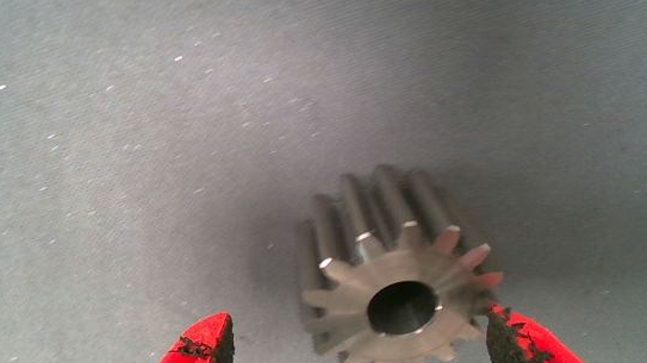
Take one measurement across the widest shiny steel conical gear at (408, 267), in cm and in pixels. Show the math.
Actual span ≈ 3.5 cm
Opposite edges: (301, 273), (480, 264)
Apparent span = √((480 - 301)² + (273 - 264)²) = 179 px
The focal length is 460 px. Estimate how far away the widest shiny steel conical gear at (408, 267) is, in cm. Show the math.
Depth = focal length · actual span / apparent span = 460 · 3.5 / 179 = 9.0 cm
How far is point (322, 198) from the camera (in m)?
0.109
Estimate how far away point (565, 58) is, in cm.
9.7
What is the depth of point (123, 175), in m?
0.103
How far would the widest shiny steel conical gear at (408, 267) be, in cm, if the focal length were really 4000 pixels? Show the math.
Depth = focal length · actual span / apparent span = 4000 · 3.5 / 179 = 78.2 cm
